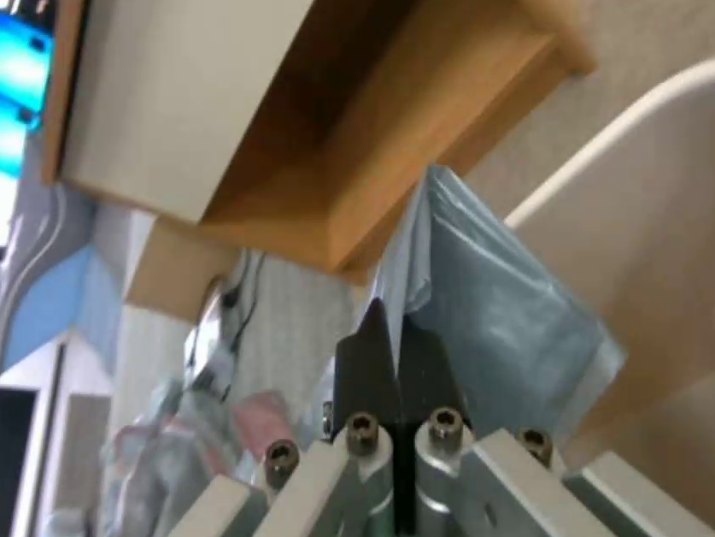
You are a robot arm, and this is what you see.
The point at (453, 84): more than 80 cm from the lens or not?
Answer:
no
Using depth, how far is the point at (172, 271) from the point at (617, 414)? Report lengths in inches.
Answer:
roughly 41.8 in
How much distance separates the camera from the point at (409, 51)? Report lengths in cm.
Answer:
59.0 cm, roughly.
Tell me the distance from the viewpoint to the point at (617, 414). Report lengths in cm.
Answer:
I'd estimate 36.7 cm.
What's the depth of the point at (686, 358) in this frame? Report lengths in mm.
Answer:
313 mm.
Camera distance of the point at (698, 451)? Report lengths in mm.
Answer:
329 mm, roughly.
